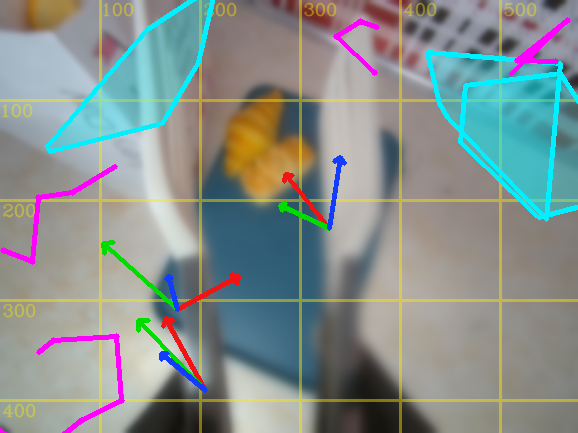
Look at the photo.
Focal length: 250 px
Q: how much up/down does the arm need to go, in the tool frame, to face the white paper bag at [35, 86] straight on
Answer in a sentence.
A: The vertical component of the white paper bag at [35, 86]'s offset from the gripper axis, in the wrist image, is 8.5 centimeters up.
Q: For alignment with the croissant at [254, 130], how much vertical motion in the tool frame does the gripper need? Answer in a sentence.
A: Measured in the wrist cam image, the croissant at [254, 130]'s vertical distance from the end effector's aim line is 2.9 centimeters up.
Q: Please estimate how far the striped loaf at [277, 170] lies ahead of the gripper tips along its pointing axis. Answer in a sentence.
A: Moving straight along its axis, the tool tip reaches the level of the striped loaf at [277, 170] after 26.3 centimeters.
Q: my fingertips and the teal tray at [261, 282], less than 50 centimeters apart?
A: yes
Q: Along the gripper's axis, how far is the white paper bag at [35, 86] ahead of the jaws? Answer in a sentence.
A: The fingertips would come level with the white paper bag at [35, 86] after a forward move of 11.1 centimeters.
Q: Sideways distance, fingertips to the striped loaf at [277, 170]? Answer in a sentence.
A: Seen from the wrist camera, the striped loaf at [277, 170] is offset from the fingertips by 0.7 centimeters to the right.
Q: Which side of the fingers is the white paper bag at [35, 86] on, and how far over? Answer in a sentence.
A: The horizontal offset in the image from the tool tip to the white paper bag at [35, 86] is 14.9 centimeters to the left.
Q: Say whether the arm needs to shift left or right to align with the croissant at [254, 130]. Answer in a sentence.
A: Measured against the claw, the croissant at [254, 130] lies left.
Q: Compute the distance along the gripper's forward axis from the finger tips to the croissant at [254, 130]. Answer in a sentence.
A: Projected onto the approach axis, the distance from the fingertips to the croissant at [254, 130] comes to 29.9 centimeters.
